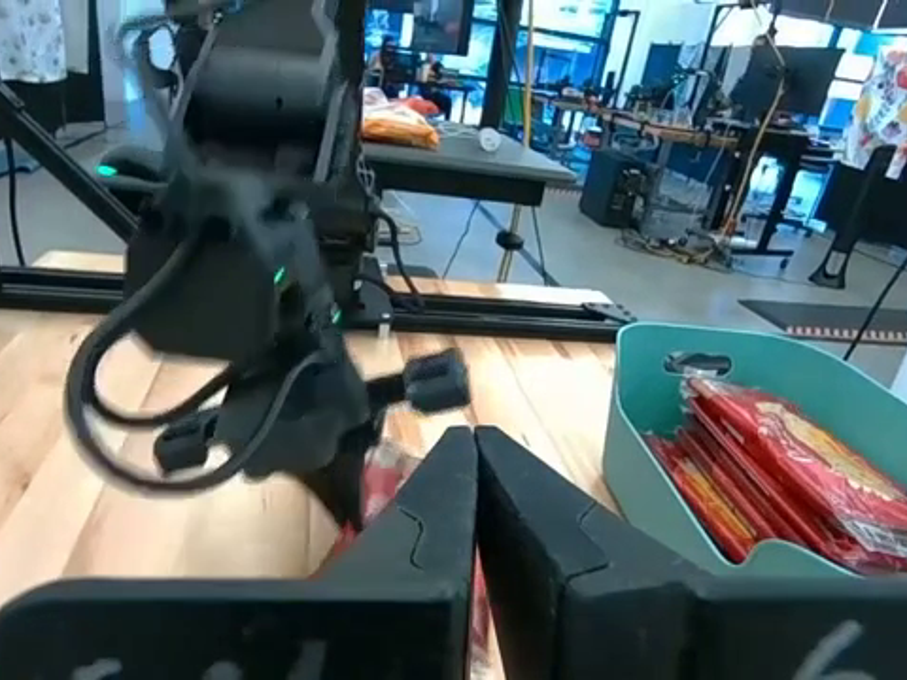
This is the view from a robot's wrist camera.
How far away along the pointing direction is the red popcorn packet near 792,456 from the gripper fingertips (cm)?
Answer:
25 cm
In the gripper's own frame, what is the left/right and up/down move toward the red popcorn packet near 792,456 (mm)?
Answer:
right 230 mm, then down 151 mm
